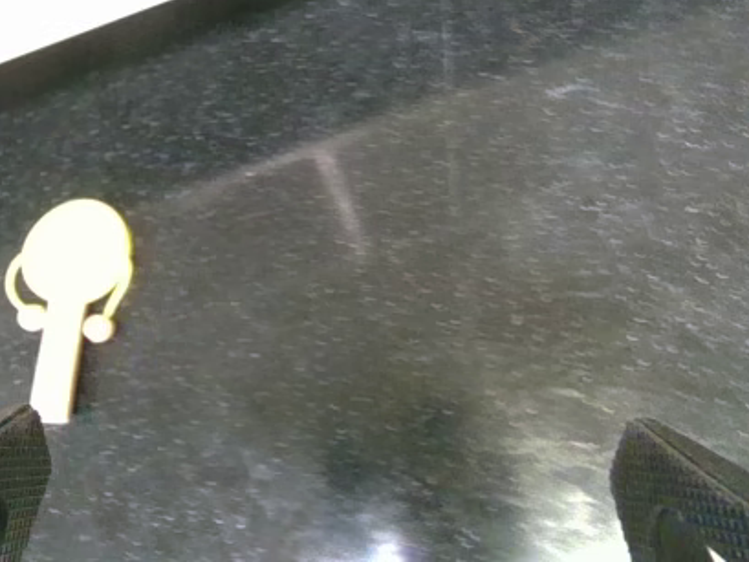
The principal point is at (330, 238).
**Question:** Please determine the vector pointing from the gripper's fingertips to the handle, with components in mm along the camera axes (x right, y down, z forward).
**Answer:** (-118, 32, 158)

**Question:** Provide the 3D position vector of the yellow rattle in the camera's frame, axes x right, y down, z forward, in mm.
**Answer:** (-118, 25, 273)

